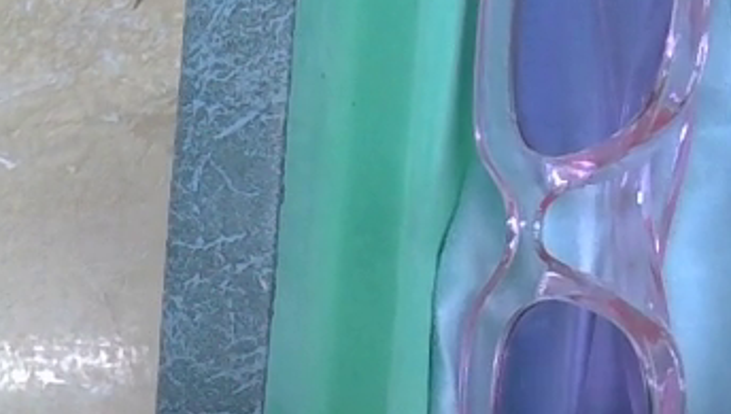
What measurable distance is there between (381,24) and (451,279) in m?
0.04

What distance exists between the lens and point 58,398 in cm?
27.4

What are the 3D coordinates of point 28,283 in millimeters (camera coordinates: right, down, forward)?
(-108, 24, 282)

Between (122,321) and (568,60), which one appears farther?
(122,321)

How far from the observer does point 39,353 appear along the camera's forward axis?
10.89 inches

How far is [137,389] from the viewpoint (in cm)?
27.7

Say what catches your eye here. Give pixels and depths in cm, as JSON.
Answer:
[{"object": "open grey-blue case", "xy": [226, 126], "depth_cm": 11.6}, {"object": "pink translucent sunglasses", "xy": [587, 234], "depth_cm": 16.0}]

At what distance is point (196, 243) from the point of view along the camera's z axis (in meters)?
0.12

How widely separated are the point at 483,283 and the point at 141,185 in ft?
0.53

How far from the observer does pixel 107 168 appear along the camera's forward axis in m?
0.29

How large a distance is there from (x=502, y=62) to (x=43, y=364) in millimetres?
182

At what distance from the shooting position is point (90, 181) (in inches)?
11.48

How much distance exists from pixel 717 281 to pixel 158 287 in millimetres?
176

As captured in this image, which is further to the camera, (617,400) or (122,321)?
(122,321)

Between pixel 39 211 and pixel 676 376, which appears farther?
pixel 39 211

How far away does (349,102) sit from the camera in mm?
157

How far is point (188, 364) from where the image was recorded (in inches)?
4.48

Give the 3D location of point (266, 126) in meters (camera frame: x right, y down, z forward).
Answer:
(-0.013, -0.010, 0.115)
